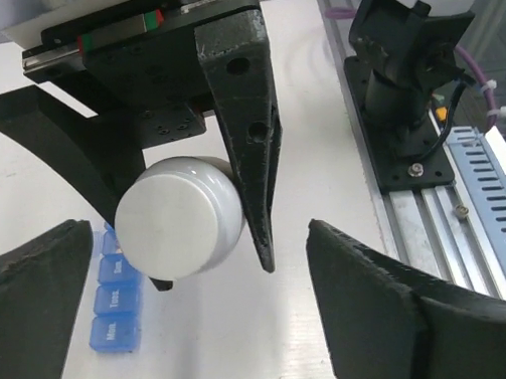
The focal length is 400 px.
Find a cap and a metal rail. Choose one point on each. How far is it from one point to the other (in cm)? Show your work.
Cap: at (176, 224), depth: about 14.1 cm
Metal rail: at (438, 189), depth: about 38.0 cm
Gap across the image: about 24.2 cm
Depth gap = 38.0 - 14.1 = 23.9 cm
Straight-line distance = sqrt(gap across the image^2 + depth gap^2) = sqrt(24.2^2 + 23.9^2) = 34.0 cm
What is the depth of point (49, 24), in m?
0.128
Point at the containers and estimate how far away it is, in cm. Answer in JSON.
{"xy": [116, 300], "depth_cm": 35.0}
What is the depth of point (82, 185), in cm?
16.7
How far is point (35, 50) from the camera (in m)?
0.137
